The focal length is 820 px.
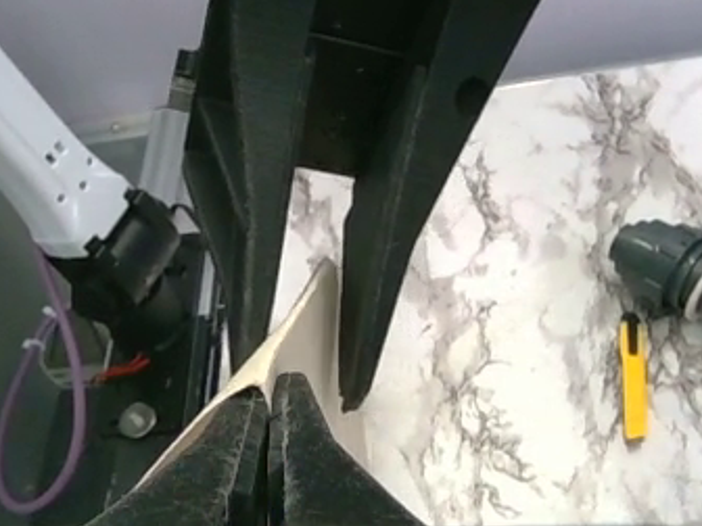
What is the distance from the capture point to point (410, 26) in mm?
204

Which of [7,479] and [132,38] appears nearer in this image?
[7,479]

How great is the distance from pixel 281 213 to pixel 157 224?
42.6 cm

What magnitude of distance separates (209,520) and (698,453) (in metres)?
0.530

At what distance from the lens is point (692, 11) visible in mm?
790

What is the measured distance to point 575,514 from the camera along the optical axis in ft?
1.747

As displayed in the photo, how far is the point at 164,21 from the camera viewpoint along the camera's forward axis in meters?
0.794

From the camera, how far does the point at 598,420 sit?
1.866 ft

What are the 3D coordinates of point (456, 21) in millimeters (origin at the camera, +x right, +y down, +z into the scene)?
(23, -53, 184)

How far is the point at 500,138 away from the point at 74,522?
19.07 inches

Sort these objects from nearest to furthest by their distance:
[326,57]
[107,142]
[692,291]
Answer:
[326,57], [692,291], [107,142]

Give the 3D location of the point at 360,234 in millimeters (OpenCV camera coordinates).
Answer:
(2, -7, 211)

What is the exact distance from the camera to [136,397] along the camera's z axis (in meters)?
0.642

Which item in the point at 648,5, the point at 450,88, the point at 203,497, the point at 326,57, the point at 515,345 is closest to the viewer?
the point at 203,497

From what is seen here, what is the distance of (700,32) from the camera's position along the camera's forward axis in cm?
80.8

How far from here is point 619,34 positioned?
808 mm

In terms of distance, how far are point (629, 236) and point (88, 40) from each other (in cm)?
54.7

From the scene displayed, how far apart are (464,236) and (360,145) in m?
0.466

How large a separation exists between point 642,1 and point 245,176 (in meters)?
0.701

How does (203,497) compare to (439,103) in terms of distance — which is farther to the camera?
(439,103)

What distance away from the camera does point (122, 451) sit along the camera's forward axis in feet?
2.038

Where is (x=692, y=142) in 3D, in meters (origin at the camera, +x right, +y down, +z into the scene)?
(0.288, -0.102, 0.707)

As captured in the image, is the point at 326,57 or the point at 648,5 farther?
the point at 648,5
